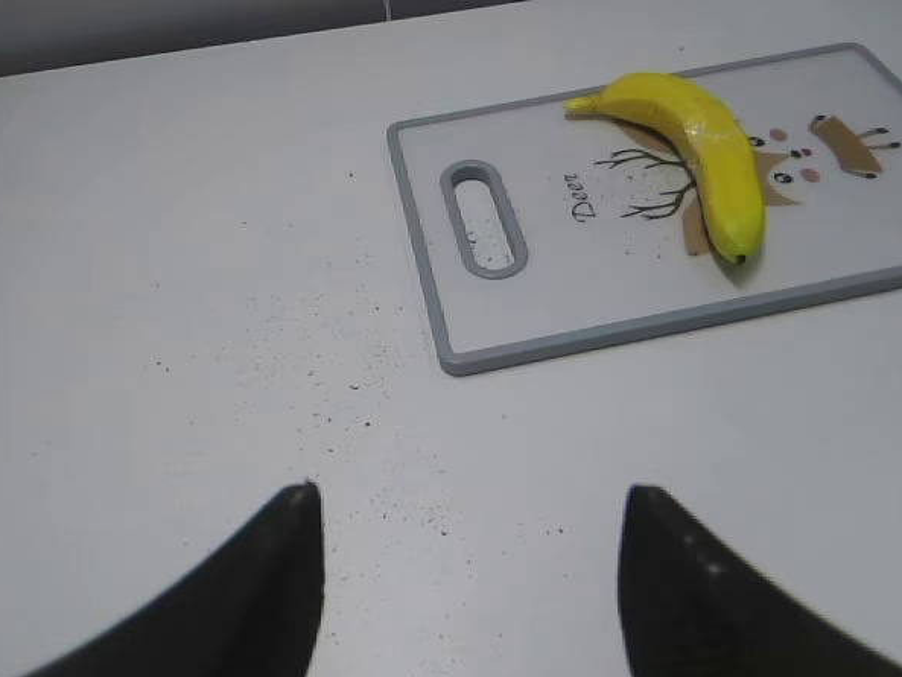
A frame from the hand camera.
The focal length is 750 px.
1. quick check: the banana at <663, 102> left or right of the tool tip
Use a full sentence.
In the photo, the banana at <663, 102> is found to the right of the gripper.
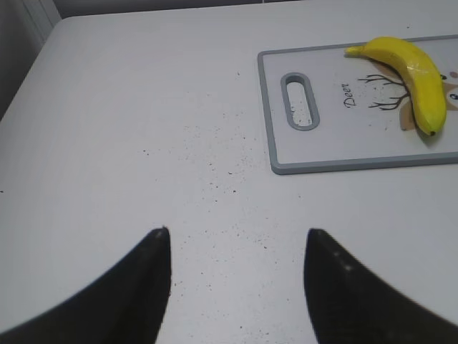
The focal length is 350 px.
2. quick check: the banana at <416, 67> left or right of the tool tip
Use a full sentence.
In the photo, the banana at <416, 67> is found to the right of the gripper.
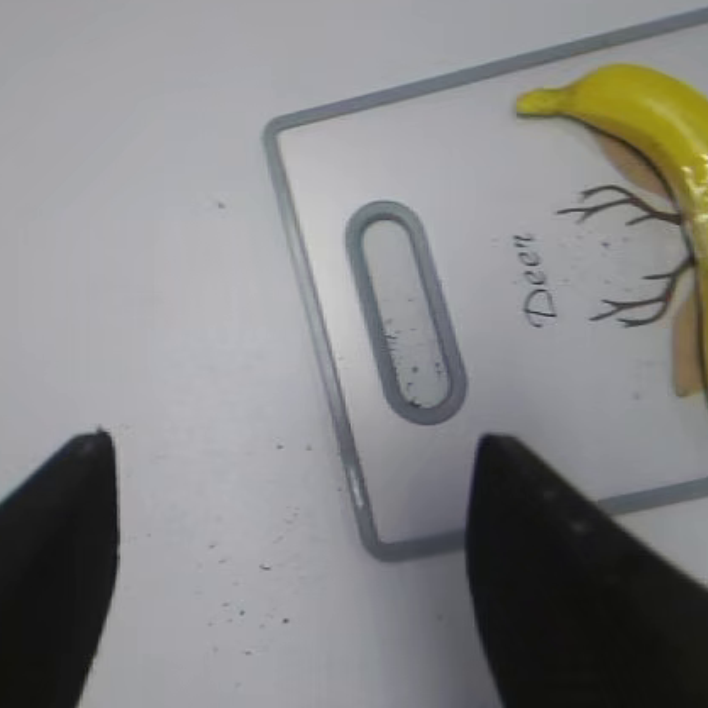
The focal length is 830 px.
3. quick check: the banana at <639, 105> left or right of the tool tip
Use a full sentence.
In the photo, the banana at <639, 105> is found to the right of the gripper.
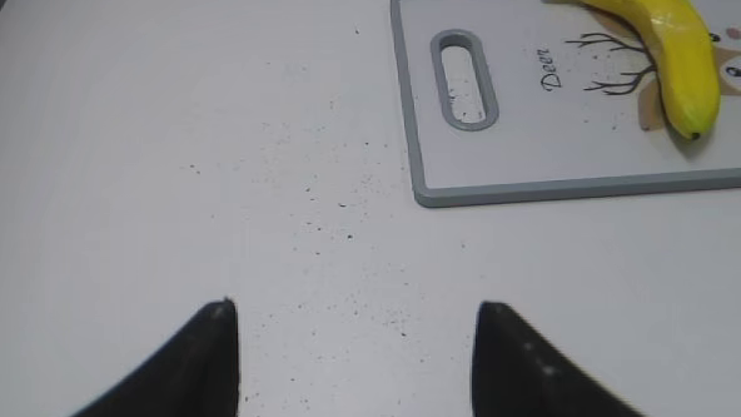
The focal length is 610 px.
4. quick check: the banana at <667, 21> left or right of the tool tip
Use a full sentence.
In the photo, the banana at <667, 21> is found to the right of the gripper.
